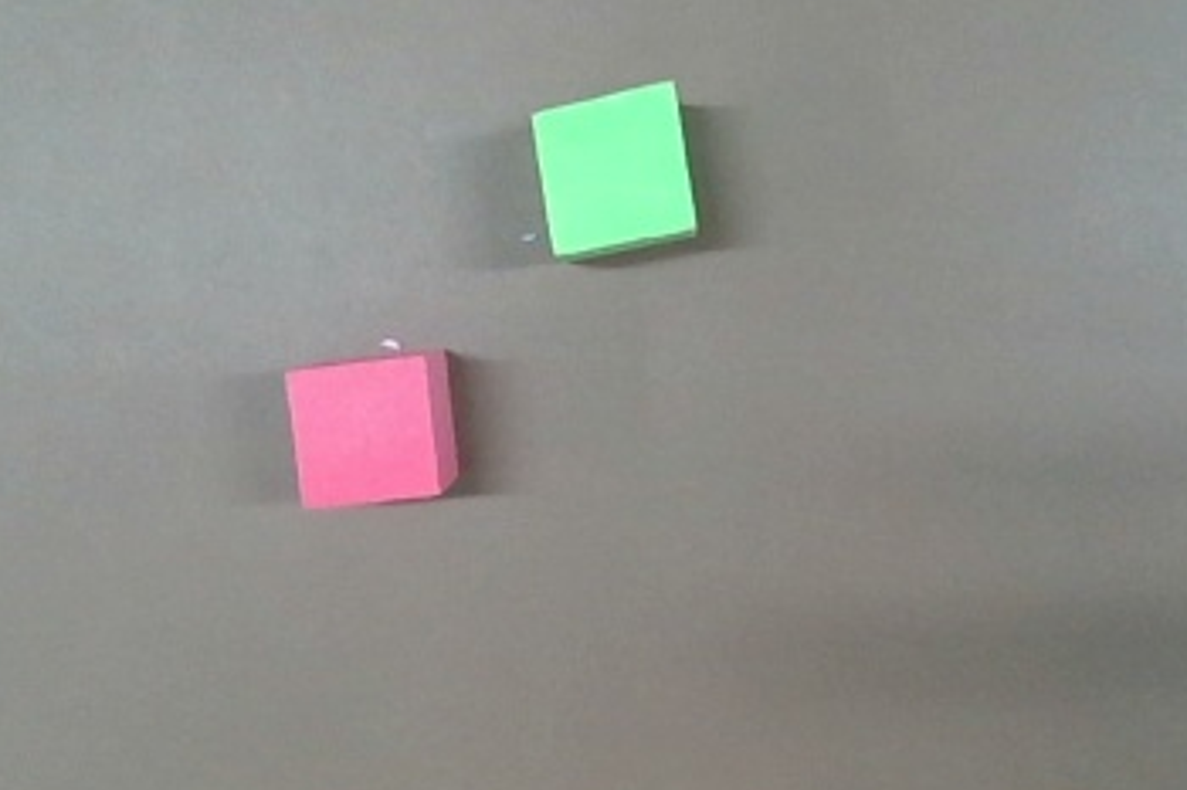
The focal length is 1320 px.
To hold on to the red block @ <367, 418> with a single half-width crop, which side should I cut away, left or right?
right
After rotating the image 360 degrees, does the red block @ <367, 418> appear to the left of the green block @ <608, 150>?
yes
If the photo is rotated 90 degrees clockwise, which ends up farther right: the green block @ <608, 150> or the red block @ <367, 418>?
the green block
